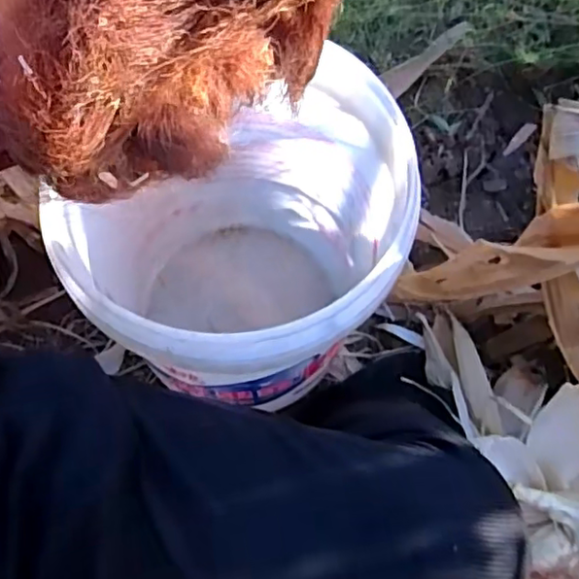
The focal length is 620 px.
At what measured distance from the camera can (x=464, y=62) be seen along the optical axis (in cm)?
91.7

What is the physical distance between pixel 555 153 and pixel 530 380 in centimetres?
44.1

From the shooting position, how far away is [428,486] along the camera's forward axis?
0.355 m

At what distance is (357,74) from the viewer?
537 millimetres

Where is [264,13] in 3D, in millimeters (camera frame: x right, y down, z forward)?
(-13, -147, 314)

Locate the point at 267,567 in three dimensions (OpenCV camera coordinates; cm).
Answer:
(-1.3, 14.3, 34.0)

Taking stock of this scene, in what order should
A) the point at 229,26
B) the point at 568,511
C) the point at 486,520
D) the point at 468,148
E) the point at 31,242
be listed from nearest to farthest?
1. the point at 229,26
2. the point at 486,520
3. the point at 568,511
4. the point at 31,242
5. the point at 468,148

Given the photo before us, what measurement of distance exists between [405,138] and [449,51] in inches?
18.49

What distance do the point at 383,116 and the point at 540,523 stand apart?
40.1 centimetres

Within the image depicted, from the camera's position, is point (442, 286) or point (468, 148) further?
point (468, 148)

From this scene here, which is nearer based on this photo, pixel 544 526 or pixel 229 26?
pixel 229 26

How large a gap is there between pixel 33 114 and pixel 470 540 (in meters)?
0.304

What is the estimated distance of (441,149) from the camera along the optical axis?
907mm

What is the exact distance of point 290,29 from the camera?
39.3 cm

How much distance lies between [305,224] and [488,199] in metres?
0.299

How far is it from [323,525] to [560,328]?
1.115 ft

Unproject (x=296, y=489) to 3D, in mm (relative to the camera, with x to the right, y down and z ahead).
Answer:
(3, 107, 351)

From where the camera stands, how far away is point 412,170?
1.683ft

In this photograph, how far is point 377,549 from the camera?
334 millimetres

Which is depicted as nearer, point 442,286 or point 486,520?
point 486,520

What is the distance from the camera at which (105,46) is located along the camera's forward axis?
268 millimetres

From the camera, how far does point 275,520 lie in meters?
0.343

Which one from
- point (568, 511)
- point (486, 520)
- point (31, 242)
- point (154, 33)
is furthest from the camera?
point (31, 242)
